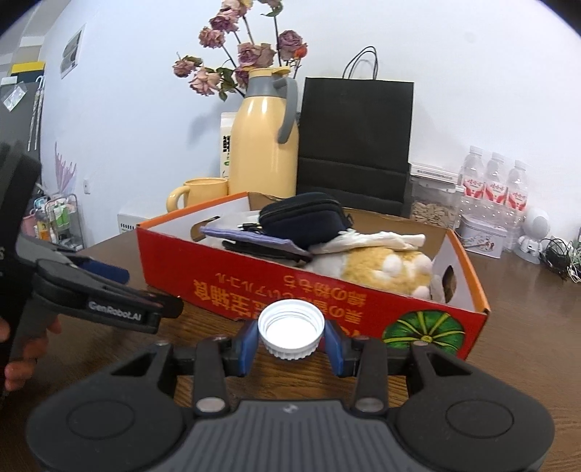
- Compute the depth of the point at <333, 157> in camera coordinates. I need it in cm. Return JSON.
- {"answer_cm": 55.9}
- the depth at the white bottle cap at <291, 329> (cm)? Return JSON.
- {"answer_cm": 14.3}
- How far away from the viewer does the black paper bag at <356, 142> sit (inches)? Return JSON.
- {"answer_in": 20.7}
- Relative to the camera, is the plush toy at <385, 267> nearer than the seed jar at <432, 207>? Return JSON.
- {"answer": true}
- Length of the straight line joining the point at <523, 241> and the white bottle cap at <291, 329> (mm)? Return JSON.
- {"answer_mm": 672}
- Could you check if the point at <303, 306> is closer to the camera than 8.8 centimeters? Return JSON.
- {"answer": false}
